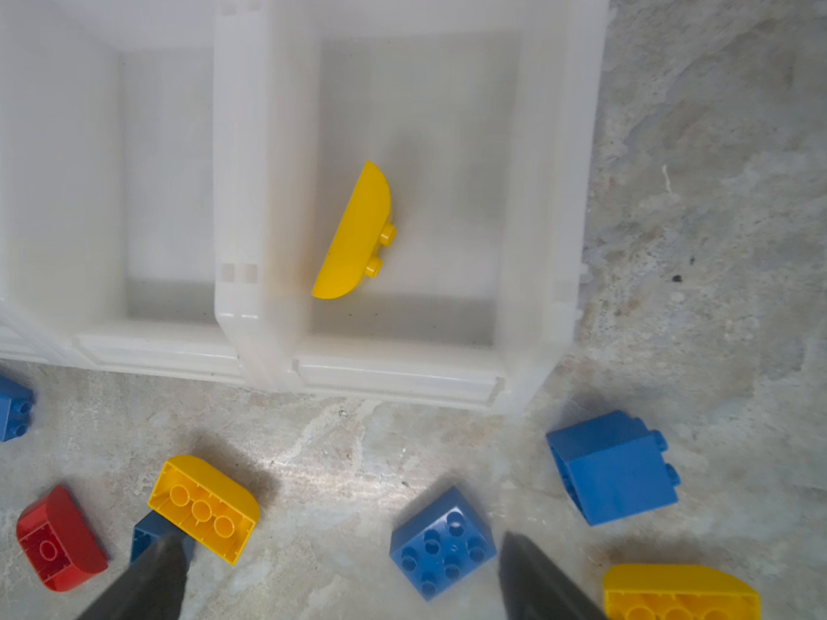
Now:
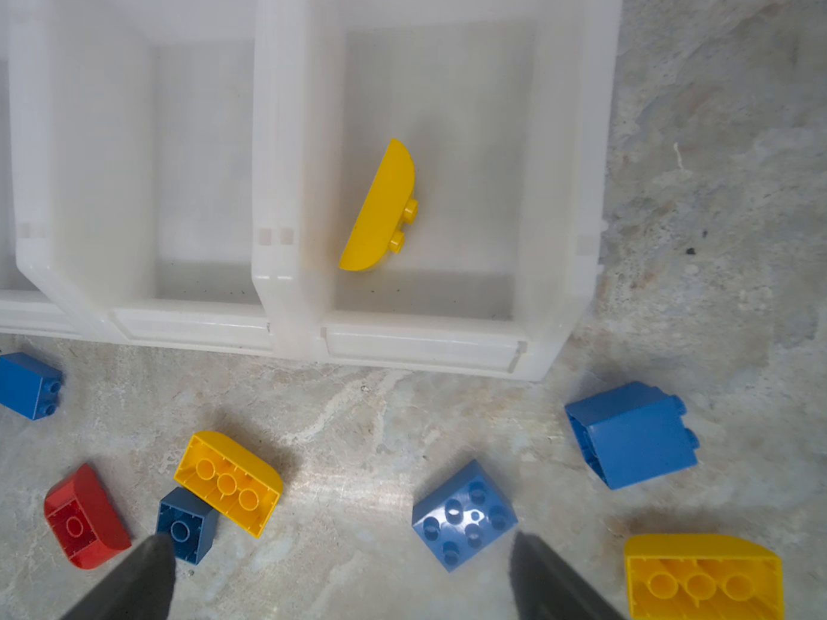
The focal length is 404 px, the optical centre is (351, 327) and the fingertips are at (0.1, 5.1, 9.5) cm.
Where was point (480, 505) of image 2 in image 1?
[458, 536]
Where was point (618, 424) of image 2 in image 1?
[597, 459]
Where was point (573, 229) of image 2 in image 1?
[551, 270]
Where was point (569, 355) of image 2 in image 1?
[551, 383]
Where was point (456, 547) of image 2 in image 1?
[434, 578]
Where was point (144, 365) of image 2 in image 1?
[116, 386]
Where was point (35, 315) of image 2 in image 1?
out of view
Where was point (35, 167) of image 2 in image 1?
out of view
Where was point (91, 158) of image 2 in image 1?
[48, 180]
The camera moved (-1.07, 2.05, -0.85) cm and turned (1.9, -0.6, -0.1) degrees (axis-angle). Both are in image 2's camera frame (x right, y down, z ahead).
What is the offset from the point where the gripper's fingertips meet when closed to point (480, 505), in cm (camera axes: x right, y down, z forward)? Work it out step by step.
Same point in image 1: (458, 536)
Lens distortion: small
With the camera's turn undone = (458, 536) rotated by (-1.9, 0.6, 0.1) degrees = (464, 554)
Disparity in y = 554 - 505 = 49 px
Pixels from centre = 554 - 327 = 227 px
Depth = (focal length * move down - pixels from centre * move ahead) / disparity = (404 * 2.05 - 227 * (-0.85)) / 49 = (828.2 - (-192.95)) / 49 = 1021.15 / 49 = 20.8 cm
Right of the camera ~ 6.7 cm
Down from the camera ~ 8.6 cm
Offset = (right, down, depth) - fingertips = (6.7, 8.6, 20.8) - (0.1, 5.1, 9.5) = (6.6, 3.5, 11.3) cm
Between the fingers? no
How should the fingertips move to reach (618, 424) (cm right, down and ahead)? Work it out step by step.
Same point in image 1: (597, 459)
Lens distortion: small
With the camera's turn undone = (597, 459) rotated by (-1.9, 0.6, 0.1) degrees = (605, 475)
Disparity in y = 475 - 424 = 51 px
Pixels from centre = 475 - 327 = 148 px
Depth = (focal length * move down - pixels from centre * move ahead) / disparity = (404 * 2.05 - 148 * (-0.85)) / 51 = (828.2 - (-125.8)) / 51 = 954 / 51 = 18.7 cm
Right of the camera ~ 12.4 cm
Down from the camera ~ 4.2 cm
Offset = (right, down, depth) - fingertips = (12.4, 4.2, 18.7) - (0.1, 5.1, 9.5) = (12.3, -0.9, 9.2) cm
Between the fingers? no
